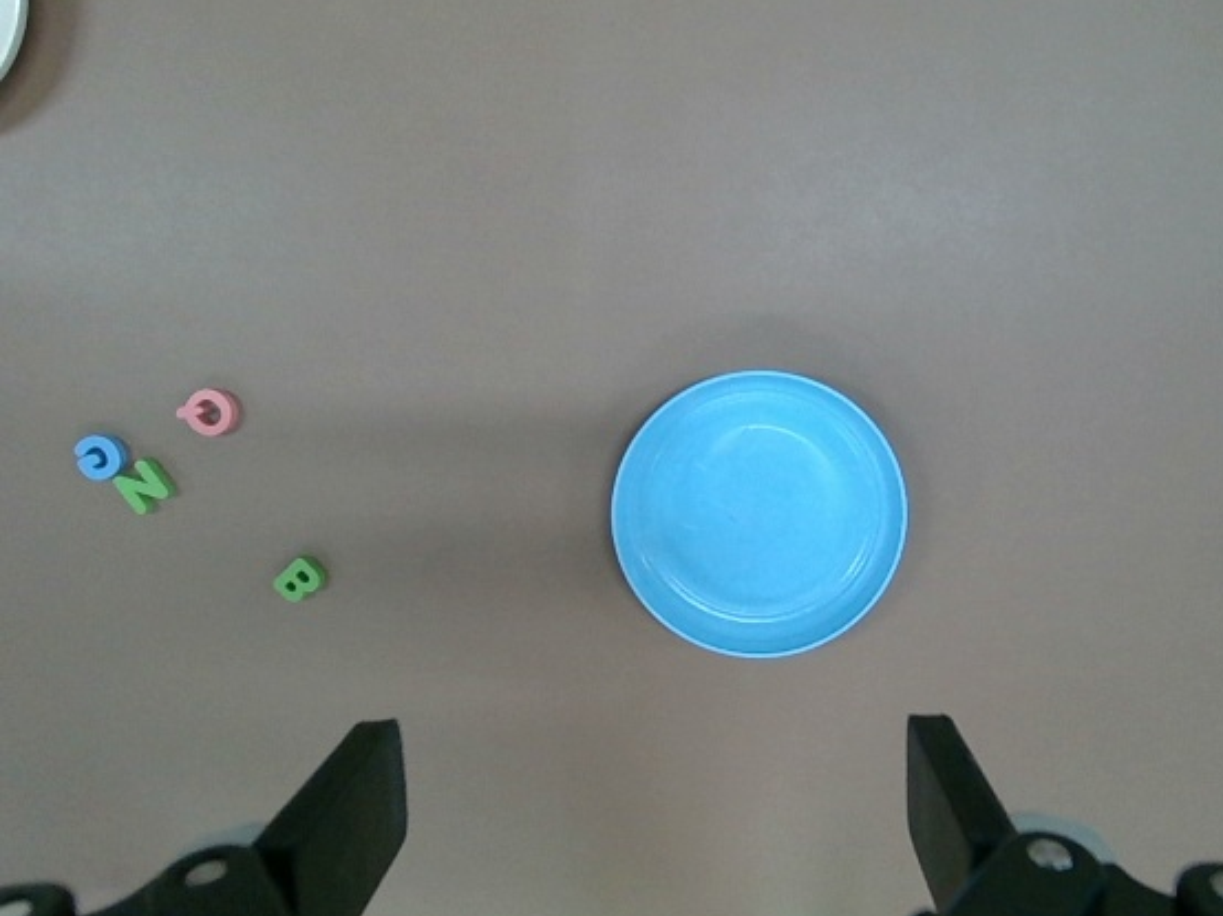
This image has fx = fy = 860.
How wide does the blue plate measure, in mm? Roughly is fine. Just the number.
197
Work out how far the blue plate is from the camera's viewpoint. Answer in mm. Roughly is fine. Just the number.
590
